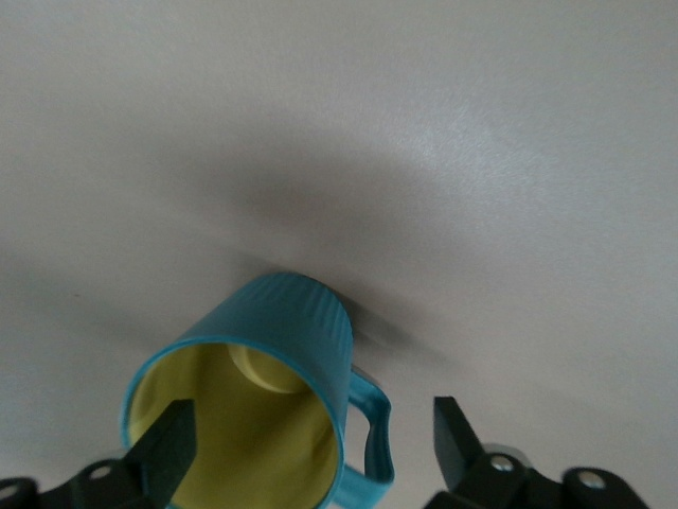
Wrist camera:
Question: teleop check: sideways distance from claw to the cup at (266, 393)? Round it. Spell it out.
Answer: Left three centimetres.

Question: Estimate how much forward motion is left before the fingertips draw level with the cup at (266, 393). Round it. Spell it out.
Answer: Seven centimetres.

